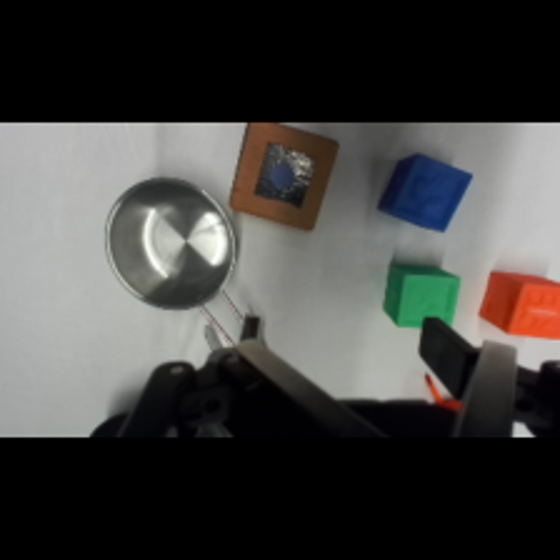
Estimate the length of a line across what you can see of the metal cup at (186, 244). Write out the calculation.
Physical size ≈ 12.9 cm
Endpoints: (157, 305), (208, 199)
Apparent size = √((208 - 157)² + (305 - 199)²) = 118 px
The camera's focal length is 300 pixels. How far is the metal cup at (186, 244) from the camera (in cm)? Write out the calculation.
Distance = focal length · physical size / apparent size = 300 · 12.9 / 118 = 32.8 cm
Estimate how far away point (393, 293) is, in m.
0.334
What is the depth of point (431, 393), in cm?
38.9
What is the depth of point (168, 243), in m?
0.356
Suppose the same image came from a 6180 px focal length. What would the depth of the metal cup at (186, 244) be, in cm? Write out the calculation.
Distance = focal length · physical size / apparent size = 6180 · 12.9 / 118 = 675.6 cm
